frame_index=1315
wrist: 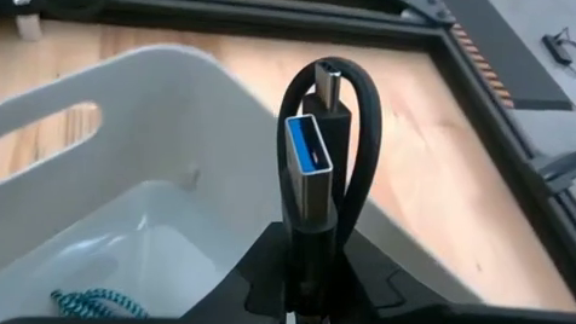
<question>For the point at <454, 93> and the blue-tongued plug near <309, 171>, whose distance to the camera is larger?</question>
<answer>point at <454, 93></answer>
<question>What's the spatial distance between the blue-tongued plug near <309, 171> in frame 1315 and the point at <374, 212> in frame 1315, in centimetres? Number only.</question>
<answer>6.6</answer>
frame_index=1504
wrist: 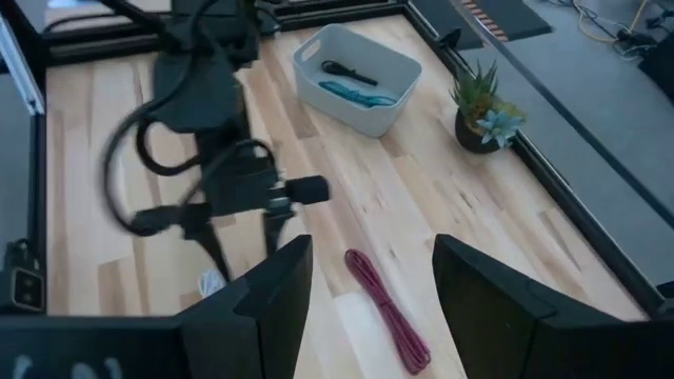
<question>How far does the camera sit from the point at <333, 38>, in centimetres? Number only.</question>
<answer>63.1</answer>
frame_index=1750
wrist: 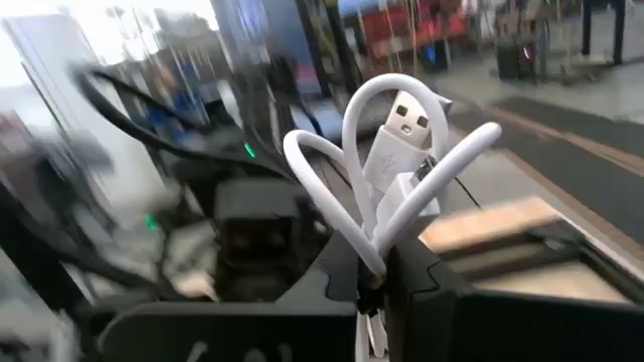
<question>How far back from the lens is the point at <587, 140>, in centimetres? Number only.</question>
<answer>238.5</answer>
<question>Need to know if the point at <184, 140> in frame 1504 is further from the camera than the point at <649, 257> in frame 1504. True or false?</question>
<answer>False.</answer>
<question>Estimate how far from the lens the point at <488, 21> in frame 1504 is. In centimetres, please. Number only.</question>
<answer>236.8</answer>
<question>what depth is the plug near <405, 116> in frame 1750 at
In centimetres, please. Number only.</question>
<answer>9.7</answer>
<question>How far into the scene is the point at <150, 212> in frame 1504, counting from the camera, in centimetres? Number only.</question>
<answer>30.2</answer>
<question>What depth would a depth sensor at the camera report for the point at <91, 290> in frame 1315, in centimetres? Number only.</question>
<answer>15.2</answer>
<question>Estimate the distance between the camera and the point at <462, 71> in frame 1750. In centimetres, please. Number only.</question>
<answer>466.0</answer>
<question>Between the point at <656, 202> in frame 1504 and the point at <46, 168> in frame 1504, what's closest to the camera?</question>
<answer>point at <46, 168> in frame 1504</answer>
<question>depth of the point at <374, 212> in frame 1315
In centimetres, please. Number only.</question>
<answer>13.2</answer>
